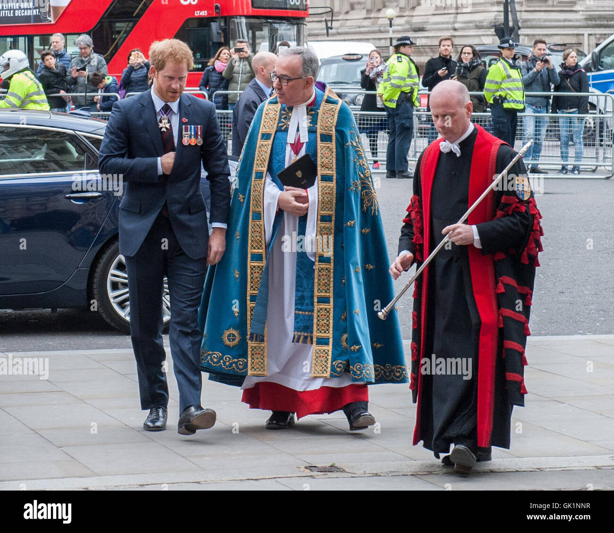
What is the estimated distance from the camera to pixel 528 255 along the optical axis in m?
4.78

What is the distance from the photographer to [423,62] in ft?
143

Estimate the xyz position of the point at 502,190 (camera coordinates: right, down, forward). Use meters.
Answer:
(0.82, -0.32, 4.74)

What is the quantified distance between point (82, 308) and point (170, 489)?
4534 millimetres

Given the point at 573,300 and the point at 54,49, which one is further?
the point at 54,49

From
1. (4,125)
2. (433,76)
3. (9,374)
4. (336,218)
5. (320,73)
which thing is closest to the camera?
(336,218)

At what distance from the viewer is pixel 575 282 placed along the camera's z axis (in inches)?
397

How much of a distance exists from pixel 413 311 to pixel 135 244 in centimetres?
135

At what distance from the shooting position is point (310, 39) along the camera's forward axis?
5481cm

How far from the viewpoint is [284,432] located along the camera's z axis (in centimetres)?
555

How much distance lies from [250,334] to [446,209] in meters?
1.21

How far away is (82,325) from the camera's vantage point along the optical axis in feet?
28.1

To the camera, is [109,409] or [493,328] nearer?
[493,328]

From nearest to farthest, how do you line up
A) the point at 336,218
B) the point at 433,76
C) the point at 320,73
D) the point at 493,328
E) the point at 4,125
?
the point at 493,328
the point at 336,218
the point at 4,125
the point at 433,76
the point at 320,73

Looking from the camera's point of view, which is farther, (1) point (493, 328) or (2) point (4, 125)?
(2) point (4, 125)

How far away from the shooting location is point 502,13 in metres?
42.8

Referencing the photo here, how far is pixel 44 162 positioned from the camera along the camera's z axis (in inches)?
313

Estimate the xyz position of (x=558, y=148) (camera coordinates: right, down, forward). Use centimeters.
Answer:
(390, -183, 1759)

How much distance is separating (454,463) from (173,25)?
2033 centimetres

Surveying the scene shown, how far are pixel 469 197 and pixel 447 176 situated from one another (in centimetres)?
14

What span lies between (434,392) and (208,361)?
3.98 feet

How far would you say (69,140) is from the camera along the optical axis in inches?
316

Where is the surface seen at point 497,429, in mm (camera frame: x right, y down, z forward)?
(797, 682, 4738)
